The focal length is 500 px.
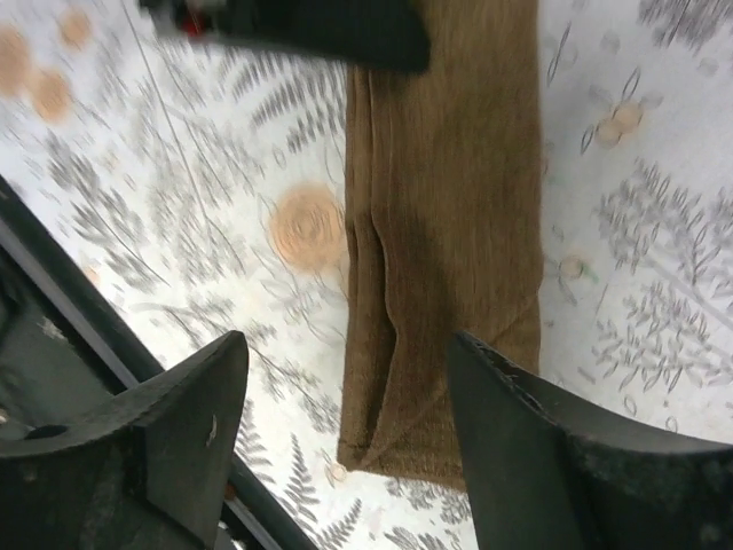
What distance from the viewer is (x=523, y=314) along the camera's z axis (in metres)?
0.183

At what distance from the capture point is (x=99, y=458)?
0.062 metres

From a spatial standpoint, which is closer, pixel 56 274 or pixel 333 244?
pixel 333 244

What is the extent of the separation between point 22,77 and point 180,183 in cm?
12.7

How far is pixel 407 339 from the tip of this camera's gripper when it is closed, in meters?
0.049

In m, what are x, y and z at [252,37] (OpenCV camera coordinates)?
(-0.033, -0.069, 0.143)

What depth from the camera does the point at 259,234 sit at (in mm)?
237

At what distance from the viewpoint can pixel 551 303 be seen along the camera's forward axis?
0.650 feet

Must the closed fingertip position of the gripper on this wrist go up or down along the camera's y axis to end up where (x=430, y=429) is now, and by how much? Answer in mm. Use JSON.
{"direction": "down", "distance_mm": 42}

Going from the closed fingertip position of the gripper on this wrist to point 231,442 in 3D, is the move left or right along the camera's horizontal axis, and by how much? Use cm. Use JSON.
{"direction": "left", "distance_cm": 3.0}

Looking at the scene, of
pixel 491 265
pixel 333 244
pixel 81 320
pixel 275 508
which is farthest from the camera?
pixel 81 320

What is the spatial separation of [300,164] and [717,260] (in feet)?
0.553

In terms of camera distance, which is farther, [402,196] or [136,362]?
[136,362]

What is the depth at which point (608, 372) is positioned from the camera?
0.194 meters

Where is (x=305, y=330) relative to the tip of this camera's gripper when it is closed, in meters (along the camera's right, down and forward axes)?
(-0.023, 0.006, 0.084)

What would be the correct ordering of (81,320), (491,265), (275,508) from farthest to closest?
(81,320) → (275,508) → (491,265)

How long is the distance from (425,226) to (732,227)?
107mm

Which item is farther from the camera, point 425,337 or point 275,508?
point 275,508

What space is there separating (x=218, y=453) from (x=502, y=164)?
0.137 meters

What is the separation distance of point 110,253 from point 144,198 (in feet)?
0.128

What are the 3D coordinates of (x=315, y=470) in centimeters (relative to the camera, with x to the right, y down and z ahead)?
(-2.5, 9.5, 23.8)

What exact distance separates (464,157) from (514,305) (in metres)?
0.058

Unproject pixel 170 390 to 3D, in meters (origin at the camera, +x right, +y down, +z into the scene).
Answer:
(-0.038, 0.022, 0.095)

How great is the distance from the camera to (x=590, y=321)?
194 mm

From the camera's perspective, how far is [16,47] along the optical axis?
0.904 feet

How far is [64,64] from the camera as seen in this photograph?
26.6 cm

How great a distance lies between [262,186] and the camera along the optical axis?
0.234 meters
